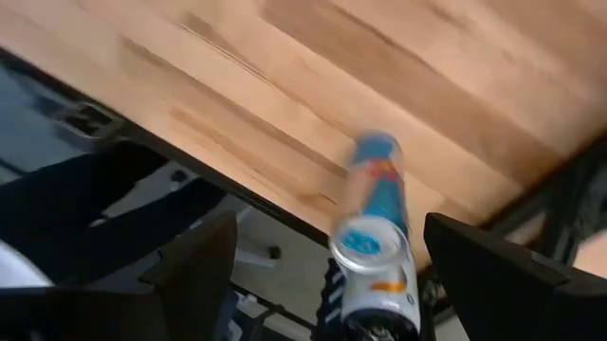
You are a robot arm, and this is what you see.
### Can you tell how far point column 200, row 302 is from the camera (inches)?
I'd estimate 3.0 inches.

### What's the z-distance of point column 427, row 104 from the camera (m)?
Close to 0.279 metres.

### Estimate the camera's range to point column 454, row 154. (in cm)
Roughly 29.9 centimetres.

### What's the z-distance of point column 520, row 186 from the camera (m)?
That's 0.301 metres.

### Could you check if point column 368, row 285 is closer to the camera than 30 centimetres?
yep

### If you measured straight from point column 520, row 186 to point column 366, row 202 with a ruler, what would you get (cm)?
About 18.8 centimetres apart.

